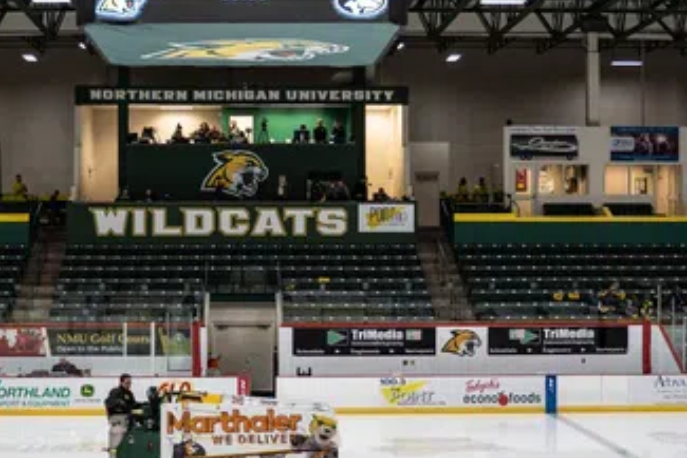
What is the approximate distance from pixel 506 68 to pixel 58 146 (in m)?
13.4

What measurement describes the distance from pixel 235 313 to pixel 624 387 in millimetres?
7790

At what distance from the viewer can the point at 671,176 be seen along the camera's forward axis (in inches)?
1448

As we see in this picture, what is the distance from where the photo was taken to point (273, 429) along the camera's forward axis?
12.8m

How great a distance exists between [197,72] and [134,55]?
20.1 meters

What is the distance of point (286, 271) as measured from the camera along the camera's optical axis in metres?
29.1

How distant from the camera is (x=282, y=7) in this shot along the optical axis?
44.0 ft

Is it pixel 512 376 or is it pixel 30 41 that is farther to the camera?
pixel 30 41

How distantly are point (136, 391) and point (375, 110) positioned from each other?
51.8ft

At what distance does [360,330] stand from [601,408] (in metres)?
4.64

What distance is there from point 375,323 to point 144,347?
4.41m

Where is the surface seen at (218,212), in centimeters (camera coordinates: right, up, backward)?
(-315, 42, -3242)

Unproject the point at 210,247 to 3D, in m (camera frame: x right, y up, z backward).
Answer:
(-3.34, -0.48, -32.16)

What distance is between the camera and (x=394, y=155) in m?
35.5

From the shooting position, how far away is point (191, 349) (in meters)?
23.7

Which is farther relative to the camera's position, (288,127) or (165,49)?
(288,127)

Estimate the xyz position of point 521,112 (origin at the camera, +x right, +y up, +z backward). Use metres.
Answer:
(5.19, 3.41, -38.40)

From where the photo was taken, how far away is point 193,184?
111ft

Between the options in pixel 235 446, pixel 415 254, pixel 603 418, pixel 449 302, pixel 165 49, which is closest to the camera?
pixel 235 446

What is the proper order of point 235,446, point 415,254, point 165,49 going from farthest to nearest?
point 415,254 → point 165,49 → point 235,446

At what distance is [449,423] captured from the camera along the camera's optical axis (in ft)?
70.6

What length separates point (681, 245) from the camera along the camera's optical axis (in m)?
35.1
